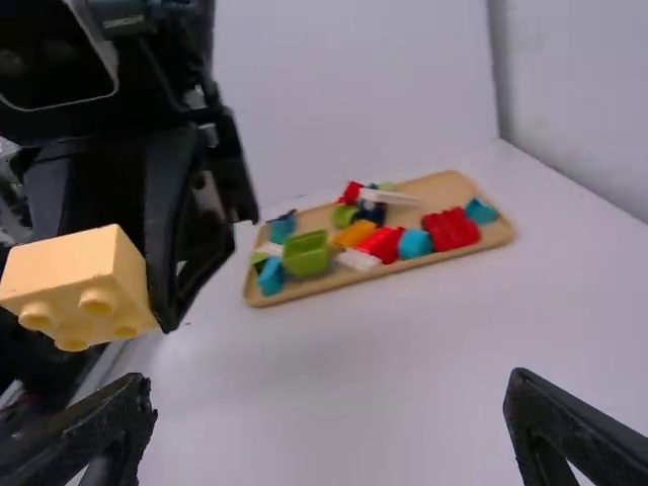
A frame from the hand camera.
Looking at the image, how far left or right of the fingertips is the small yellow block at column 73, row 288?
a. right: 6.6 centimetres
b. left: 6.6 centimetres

b.

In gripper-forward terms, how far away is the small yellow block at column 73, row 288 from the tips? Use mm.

16 millimetres

